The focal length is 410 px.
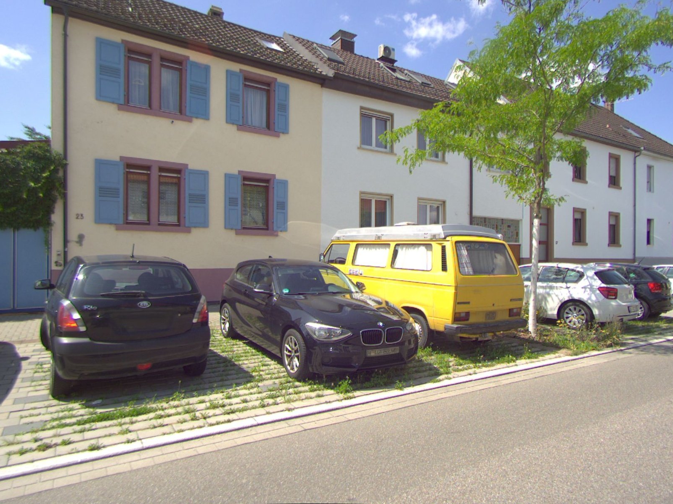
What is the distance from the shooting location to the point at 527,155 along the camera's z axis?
30.3 feet

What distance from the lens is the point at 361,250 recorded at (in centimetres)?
837

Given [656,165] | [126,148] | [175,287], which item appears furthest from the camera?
[656,165]

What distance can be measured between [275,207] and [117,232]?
448 cm

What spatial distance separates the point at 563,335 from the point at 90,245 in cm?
1064

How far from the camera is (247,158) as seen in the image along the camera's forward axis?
1220 centimetres

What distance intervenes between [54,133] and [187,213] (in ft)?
11.6

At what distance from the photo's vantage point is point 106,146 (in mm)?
10134

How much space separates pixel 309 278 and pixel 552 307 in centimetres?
607

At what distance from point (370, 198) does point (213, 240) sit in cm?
598

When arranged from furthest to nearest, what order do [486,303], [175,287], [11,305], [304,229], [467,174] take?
1. [467,174]
2. [304,229]
3. [11,305]
4. [486,303]
5. [175,287]

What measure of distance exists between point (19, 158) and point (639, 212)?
29.5 m

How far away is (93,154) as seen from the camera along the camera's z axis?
9976 mm

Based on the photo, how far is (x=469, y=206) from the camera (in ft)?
56.7

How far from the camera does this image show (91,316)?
4054 mm

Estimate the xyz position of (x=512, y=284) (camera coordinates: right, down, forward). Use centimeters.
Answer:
(292, 52, 701)

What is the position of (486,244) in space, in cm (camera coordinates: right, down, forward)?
(257, -13, 727)

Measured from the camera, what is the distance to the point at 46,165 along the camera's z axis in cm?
929

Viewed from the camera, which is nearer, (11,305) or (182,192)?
(11,305)

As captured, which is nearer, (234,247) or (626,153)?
(234,247)

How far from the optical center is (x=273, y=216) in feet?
41.4

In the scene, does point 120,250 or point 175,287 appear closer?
point 175,287

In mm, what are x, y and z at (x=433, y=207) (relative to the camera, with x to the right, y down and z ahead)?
(3918, -1758, 17136)
